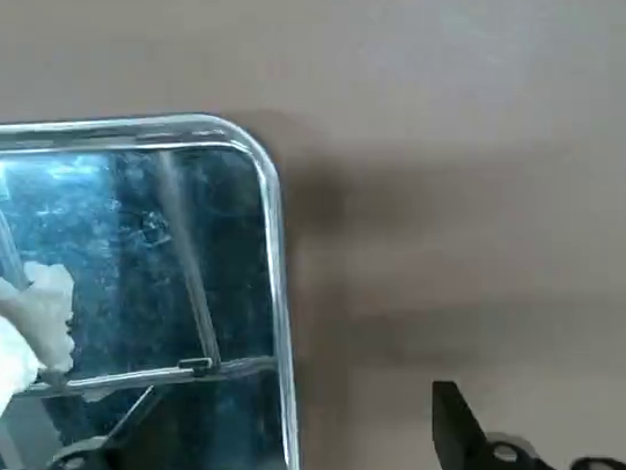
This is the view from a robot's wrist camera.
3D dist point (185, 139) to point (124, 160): 1.0 in
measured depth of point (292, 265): 7.2 in
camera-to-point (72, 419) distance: 8.3 in
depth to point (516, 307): 6.7 in
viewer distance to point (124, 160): 7.0 in
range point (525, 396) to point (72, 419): 7.9 in
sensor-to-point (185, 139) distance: 6.8 in
